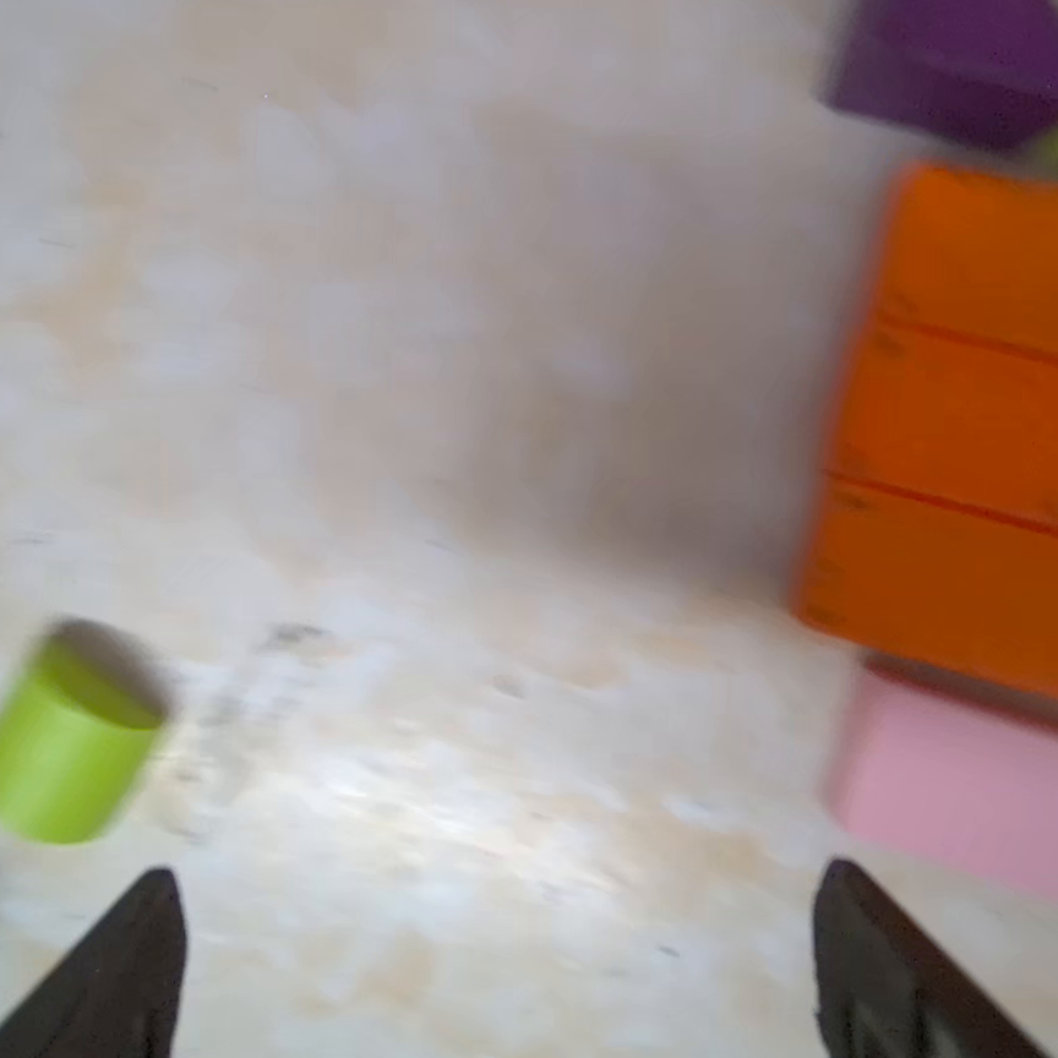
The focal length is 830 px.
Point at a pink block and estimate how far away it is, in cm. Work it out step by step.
Location: (1041, 808)
Endpoints: (985, 877), (1032, 721)
Size in the image = √((1032 - 985)² + (877 - 721)²) = 163 px
True size ≈ 3.1 cm
Distance = focal length × true size / size in the image = 830 × 3.1 / 163 = 15.8 cm
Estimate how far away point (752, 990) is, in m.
0.182
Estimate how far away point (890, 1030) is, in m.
0.083
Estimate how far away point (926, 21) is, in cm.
14.7
